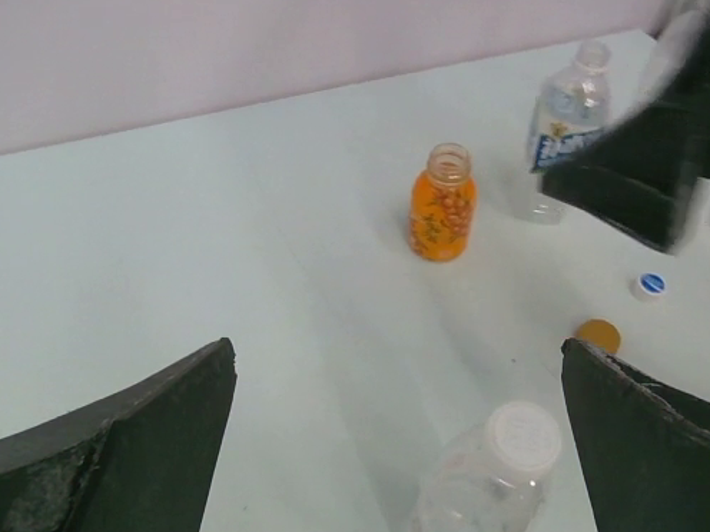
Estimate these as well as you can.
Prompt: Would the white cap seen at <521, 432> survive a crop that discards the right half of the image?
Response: no

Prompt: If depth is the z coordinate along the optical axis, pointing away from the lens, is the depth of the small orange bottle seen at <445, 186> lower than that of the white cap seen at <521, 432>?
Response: no

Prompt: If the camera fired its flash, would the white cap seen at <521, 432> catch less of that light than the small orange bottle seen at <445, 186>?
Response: no

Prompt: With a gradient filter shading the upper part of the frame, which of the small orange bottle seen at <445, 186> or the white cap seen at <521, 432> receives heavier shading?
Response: the small orange bottle

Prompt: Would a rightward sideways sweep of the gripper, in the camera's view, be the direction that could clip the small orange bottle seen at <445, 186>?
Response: yes

